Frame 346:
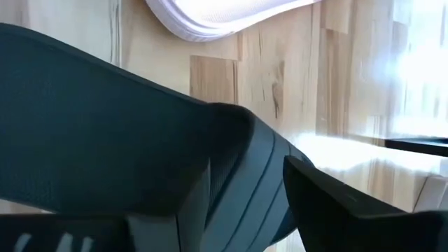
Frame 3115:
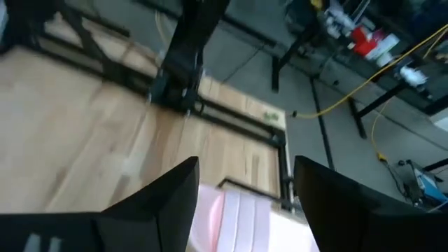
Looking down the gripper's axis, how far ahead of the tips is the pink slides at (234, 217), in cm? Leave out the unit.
17.6
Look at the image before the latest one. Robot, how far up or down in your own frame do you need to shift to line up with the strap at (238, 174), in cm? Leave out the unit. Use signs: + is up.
-1.5
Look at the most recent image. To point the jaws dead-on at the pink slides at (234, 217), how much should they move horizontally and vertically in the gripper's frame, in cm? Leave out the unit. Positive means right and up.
[-0.2, -19.4]
